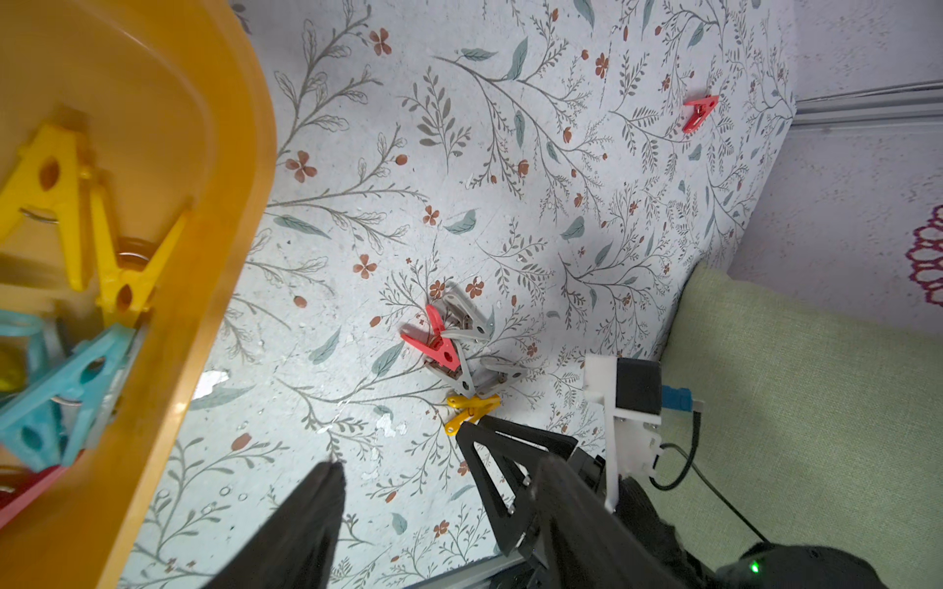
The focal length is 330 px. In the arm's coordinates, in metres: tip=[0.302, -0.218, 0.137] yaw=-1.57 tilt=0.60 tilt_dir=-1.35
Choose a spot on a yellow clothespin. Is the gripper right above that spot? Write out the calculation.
Yellow clothespin: at (64, 180)
Going straight down, the gripper lands at: (325, 314)
Gap right in the picture ≈ -0.087 m
Gap up in the picture ≈ 0.076 m
Picture right, in the arm's axes = (cos(yaw), sin(yaw)) = (cos(-1.57), sin(-1.57)) = (0.001, -1.000)
Picture up, in the arm's axes = (-sin(yaw), cos(yaw)) = (1.000, 0.001)
Move = gap right * picture right + gap up * picture up = -0.087 * (0.001, -1.000) + 0.076 * (1.000, 0.001) = (0.076, 0.087) m
Goal = tip + move = (0.302, -0.218) + (0.076, 0.087) = (0.378, -0.131) m
Distance to move = sqrt(0.076^2 + 0.087^2) = 0.116 m
Lined up (within 0.02 m)? 0.116 >= 0.02, so no
